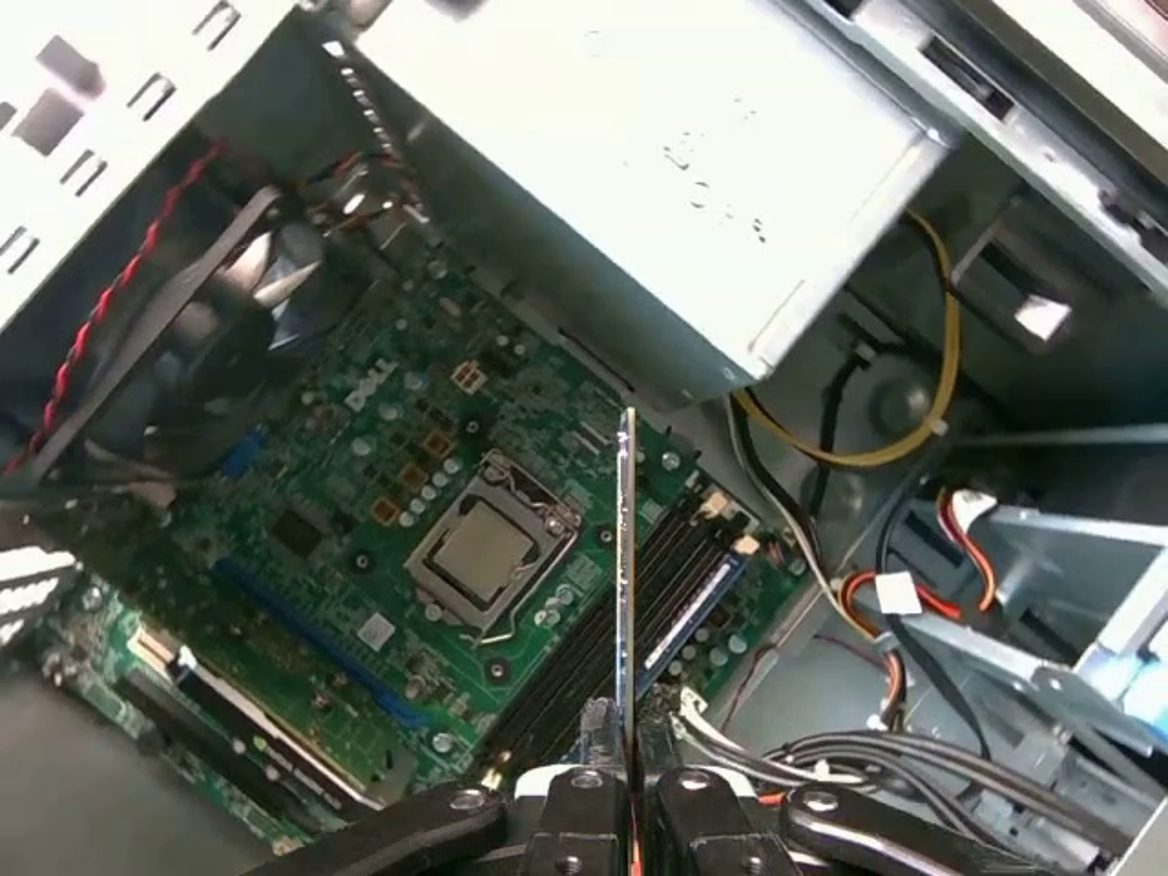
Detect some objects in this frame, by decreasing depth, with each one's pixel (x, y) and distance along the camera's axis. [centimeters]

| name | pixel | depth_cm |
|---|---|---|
| black cable bundle | [833, 396] | 33.2 |
| green motherboard | [385, 566] | 31.3 |
| black cable bundle | [749, 449] | 31.2 |
| black cable bundle | [856, 749] | 26.6 |
| black cooling fan | [249, 329] | 21.2 |

